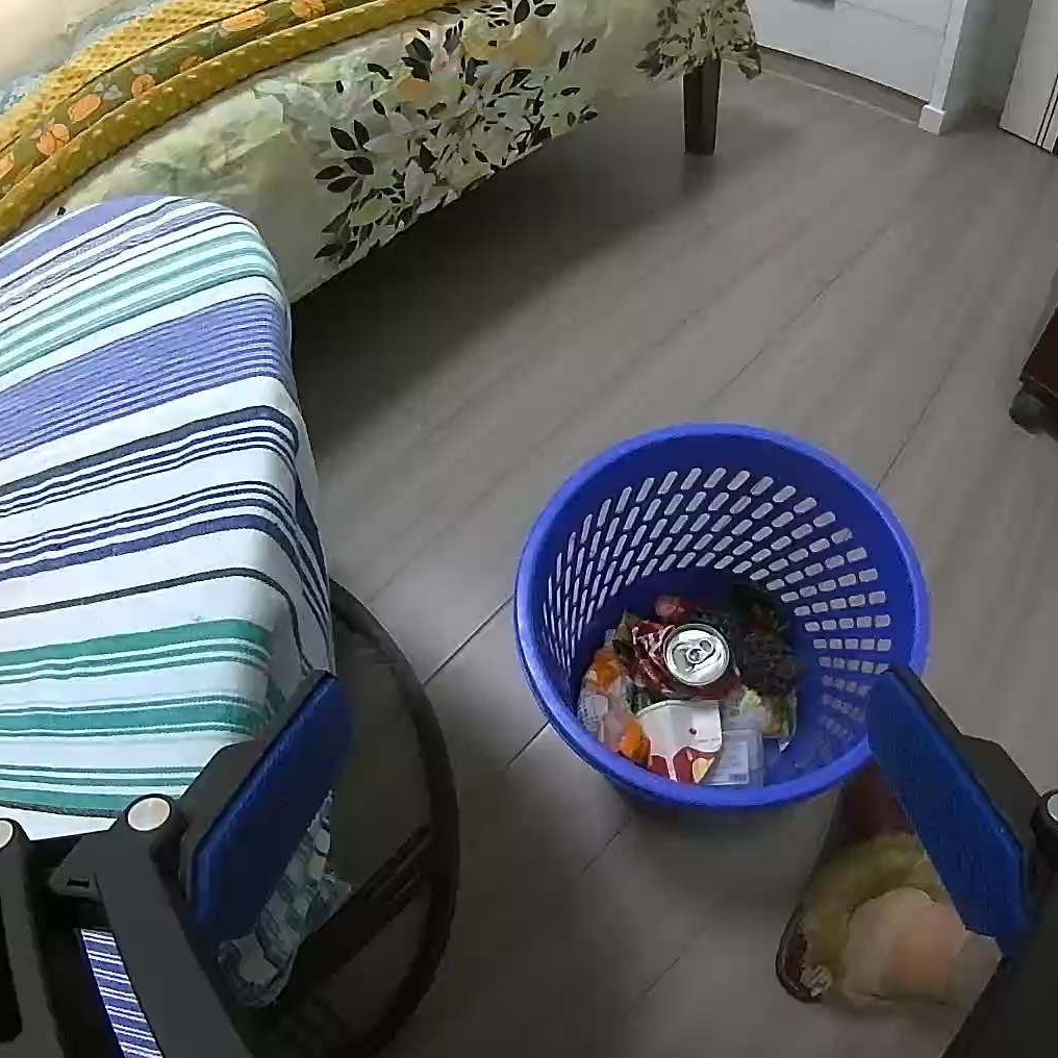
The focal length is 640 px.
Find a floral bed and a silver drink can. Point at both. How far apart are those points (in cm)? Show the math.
Floral bed: at (364, 79), depth ≈ 54.5 cm
Silver drink can: at (698, 654), depth ≈ 50.2 cm
Gap in the image plane ≈ 67.5 cm
Depth gap = 54.5 - 50.2 = 4.3 cm
Distance = √(gap in the image plane² + depth gap²) = √(67.5² + 4.3²) = 67.6 cm
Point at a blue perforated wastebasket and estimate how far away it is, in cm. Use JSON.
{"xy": [723, 474], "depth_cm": 47.1}
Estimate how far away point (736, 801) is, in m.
0.301
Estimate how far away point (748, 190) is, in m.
1.109
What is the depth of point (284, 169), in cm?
53.0
